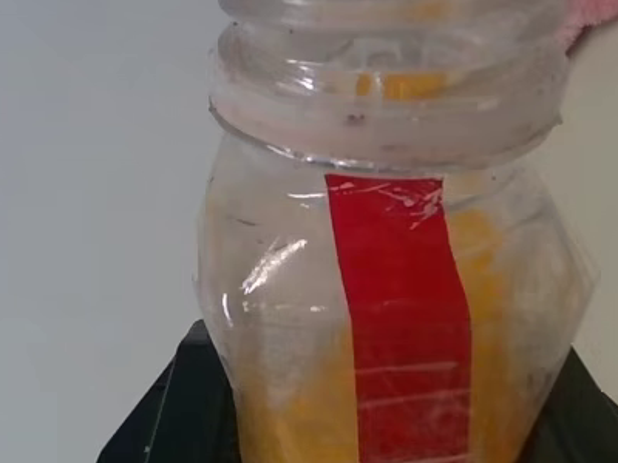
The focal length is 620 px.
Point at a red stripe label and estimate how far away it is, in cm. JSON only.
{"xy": [408, 307], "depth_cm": 5.9}
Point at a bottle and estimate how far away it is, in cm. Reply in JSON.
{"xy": [394, 277], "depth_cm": 6.2}
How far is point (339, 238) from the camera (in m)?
0.07
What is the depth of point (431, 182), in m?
0.07
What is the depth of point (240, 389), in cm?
6.7
